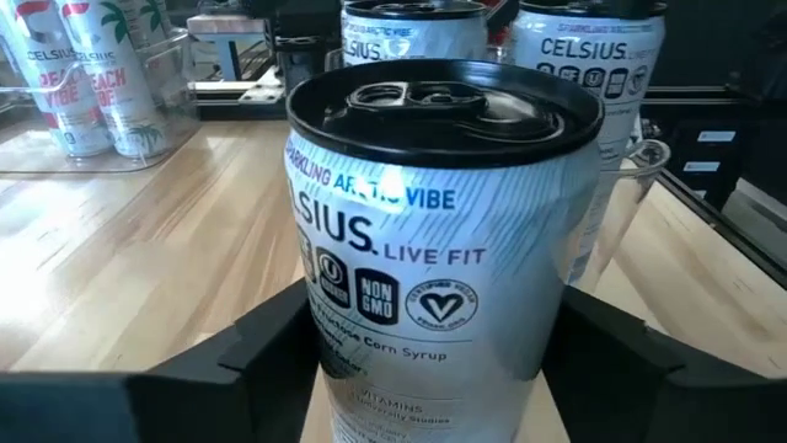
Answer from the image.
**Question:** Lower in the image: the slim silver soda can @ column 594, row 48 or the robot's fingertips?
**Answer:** the robot's fingertips

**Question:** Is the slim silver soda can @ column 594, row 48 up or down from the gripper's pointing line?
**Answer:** up

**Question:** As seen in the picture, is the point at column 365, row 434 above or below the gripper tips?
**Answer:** below

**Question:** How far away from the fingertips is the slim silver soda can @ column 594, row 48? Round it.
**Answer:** around 0.10 m

